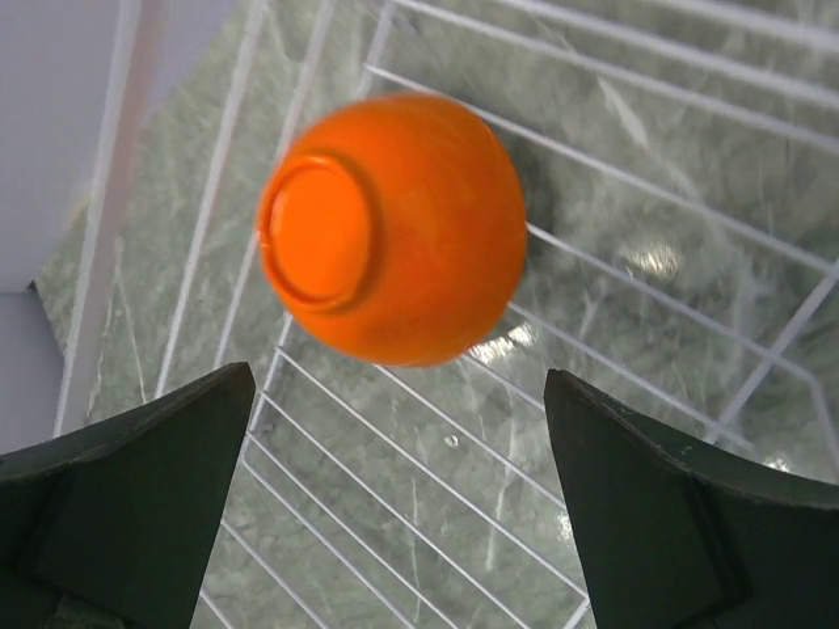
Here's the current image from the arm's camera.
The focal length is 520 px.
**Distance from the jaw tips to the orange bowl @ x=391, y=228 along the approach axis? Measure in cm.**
about 4.7 centimeters

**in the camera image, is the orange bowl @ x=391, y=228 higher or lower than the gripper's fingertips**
higher

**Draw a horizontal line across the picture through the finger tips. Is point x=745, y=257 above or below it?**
above

